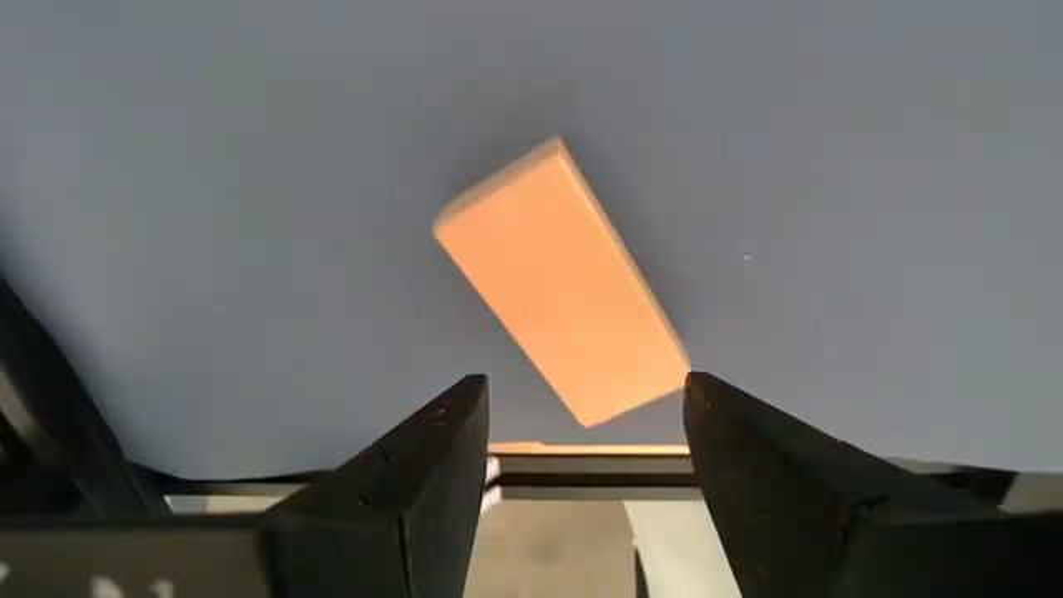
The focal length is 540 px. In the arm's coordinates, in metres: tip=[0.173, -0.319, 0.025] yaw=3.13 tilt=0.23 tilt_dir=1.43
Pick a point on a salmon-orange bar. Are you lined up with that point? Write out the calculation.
Salmon-orange bar: pixel (562, 284)
Where the gripper would land: (581, 331)
Offset right in the image ≈ -0.005 m
Offset up in the image ≈ 0.014 m
Image right, in the arm's axes = (cos(yaw), sin(yaw)) = (cos(3.13), sin(3.13)) = (-1.000, 0.012)
Image up, in the arm's axes = (-sin(yaw), cos(yaw)) = (-0.012, -1.000)
Move = offset right * image right + offset up * image up = -0.005 * (-1.000, 0.012) + 0.014 * (-0.012, -1.000) = (0.005, -0.014) m
Target = tip + move = (0.173, -0.319) + (0.005, -0.014) = (0.178, -0.333) m
Length of the move = sqrt(0.005^2 + (-0.014)^2) = 0.015 m
Lined up (within 0.02 m)? 0.015 < 0.02, so yes
